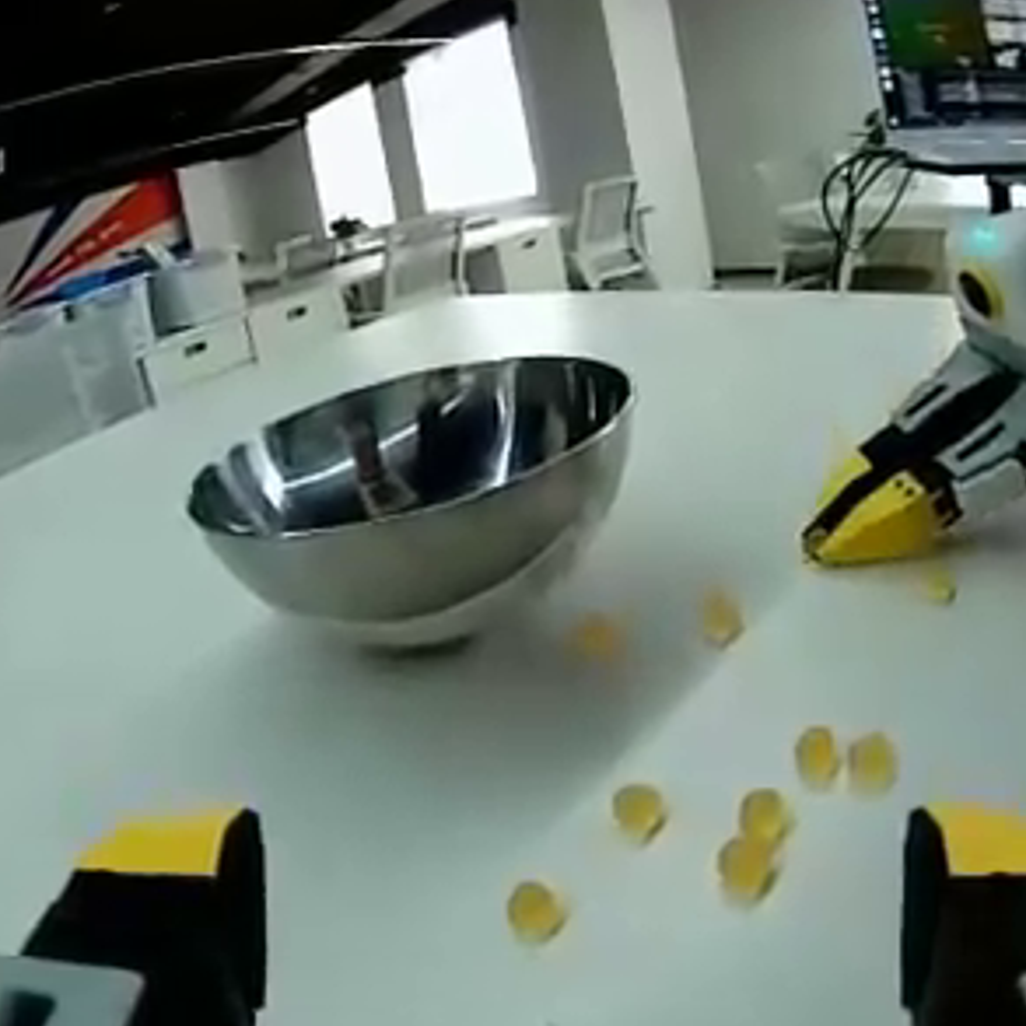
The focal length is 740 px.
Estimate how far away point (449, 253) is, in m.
2.786
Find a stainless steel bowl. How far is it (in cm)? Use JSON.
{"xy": [341, 537], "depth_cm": 22.5}
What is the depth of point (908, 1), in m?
0.741
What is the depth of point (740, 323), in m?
0.774
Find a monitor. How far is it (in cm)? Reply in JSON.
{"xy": [971, 50], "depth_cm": 74.9}
